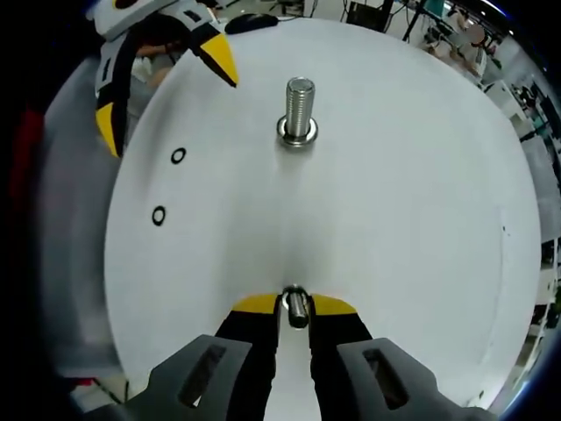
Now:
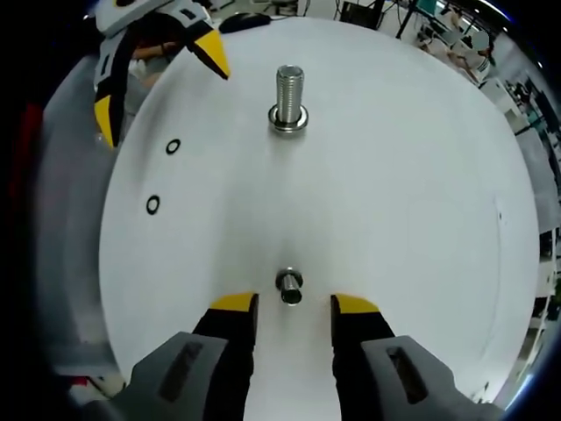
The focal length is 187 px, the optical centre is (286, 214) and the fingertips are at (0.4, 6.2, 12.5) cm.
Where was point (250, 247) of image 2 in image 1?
[257, 258]
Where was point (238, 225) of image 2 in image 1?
[245, 238]
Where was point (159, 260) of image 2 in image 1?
[166, 270]
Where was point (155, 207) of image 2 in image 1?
[161, 218]
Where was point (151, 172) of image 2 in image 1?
[156, 182]
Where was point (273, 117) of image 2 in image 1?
[282, 129]
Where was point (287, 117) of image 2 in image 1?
[296, 130]
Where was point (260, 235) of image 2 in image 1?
[267, 247]
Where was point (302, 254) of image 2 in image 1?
[307, 264]
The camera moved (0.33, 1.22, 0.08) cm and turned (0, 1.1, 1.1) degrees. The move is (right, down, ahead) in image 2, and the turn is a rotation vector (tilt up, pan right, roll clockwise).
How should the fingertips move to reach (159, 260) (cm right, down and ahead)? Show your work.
Same point in image 1: (166, 270)
Lens distortion: too large to triangulate
Depth by eye ~ 13.5 cm
Right of the camera ~ -11.3 cm
Down from the camera ~ 4.1 cm
From the fingertips = (right, down, depth) - fingertips = (-11.3, 4.1, 13.5) - (0.4, 6.2, 12.5) = (-11.7, -2.1, 1.0) cm
Would closing now pinch that exact spot? no
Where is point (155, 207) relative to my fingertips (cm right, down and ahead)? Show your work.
Same point in image 1: (161, 218)
Lens distortion: too large to triangulate
Depth by eye ~ 14.5 cm
Right of the camera ~ -12.4 cm
Down from the camera ~ -0.7 cm
From the fingertips = (right, down, depth) - fingertips = (-12.4, -0.7, 14.5) - (0.4, 6.2, 12.5) = (-12.8, -6.9, 2.0) cm
Would closing now pinch that exact spot? no
